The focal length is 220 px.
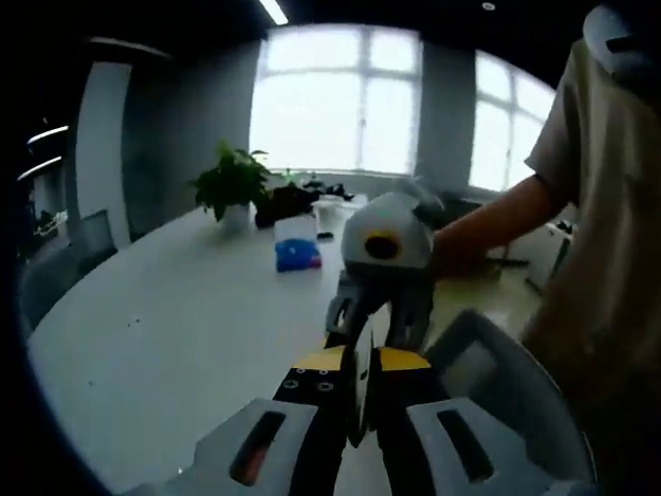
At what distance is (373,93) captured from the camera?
179.3cm

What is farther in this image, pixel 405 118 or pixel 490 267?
pixel 490 267

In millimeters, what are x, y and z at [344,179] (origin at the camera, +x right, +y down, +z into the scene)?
(129, -682, 2152)

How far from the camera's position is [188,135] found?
199.8 cm

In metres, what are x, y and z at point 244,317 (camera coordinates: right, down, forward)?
(-0.185, 0.147, 0.438)

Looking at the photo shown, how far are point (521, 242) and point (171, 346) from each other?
3194 mm

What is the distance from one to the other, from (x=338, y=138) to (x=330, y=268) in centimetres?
181.1

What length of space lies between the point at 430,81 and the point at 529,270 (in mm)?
2426

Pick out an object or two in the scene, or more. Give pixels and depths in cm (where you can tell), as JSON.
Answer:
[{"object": "blue box", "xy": [297, 254], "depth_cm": 62.3}, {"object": "potted plant", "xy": [231, 182], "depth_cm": 79.8}, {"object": "long white tube", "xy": [359, 393]}, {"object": "white counter", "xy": [172, 331], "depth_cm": 36.8}]

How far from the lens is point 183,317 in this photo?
16.20 inches

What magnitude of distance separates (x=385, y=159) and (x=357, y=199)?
83.6cm

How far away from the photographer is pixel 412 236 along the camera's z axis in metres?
0.148

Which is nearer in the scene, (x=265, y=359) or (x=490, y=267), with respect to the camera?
(x=265, y=359)

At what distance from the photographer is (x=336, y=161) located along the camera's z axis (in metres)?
2.147

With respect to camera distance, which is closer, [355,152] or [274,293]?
[274,293]

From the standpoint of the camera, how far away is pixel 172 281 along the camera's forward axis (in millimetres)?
535

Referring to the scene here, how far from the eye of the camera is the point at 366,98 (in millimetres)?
1831

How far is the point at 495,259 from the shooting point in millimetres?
2179
